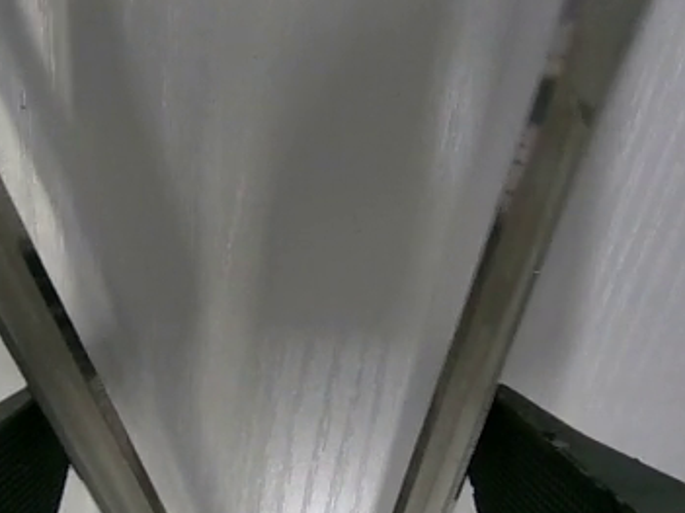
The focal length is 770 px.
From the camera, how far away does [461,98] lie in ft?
0.40

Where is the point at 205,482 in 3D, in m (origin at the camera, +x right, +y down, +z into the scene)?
(-0.029, 0.048, 0.159)

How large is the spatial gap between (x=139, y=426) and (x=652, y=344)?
10.1 cm

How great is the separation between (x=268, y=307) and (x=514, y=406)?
0.05 metres

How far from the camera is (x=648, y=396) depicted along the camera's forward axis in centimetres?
15.3

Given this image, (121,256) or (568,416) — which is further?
(568,416)

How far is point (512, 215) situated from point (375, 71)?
35 millimetres

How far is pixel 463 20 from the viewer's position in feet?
0.39

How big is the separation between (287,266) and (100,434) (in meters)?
0.05

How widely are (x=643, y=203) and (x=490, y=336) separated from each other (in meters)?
0.04

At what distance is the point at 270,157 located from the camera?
0.13m

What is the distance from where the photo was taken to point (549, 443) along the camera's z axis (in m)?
0.11

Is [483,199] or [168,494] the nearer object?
[483,199]

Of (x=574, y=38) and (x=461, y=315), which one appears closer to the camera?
(x=574, y=38)

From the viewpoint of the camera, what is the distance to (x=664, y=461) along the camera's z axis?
161 mm

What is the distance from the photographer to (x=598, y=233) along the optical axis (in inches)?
5.34

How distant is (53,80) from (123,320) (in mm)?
45

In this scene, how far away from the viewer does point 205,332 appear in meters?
0.14

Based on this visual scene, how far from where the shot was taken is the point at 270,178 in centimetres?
12.8

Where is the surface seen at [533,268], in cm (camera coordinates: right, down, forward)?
(3.4, 0.2, 13.8)

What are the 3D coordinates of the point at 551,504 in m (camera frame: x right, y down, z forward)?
(0.028, 0.034, 0.105)
